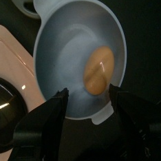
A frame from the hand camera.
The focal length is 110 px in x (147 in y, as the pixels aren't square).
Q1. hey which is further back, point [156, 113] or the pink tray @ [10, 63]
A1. the pink tray @ [10, 63]

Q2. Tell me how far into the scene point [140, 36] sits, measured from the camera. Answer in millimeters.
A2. approximately 199 millimeters

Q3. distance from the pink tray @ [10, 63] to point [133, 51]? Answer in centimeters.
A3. approximately 21.7 centimeters

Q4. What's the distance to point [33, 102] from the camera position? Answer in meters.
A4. approximately 0.193 meters

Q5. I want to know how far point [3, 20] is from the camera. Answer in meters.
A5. approximately 0.163 meters

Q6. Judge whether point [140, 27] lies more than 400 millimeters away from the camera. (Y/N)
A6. N

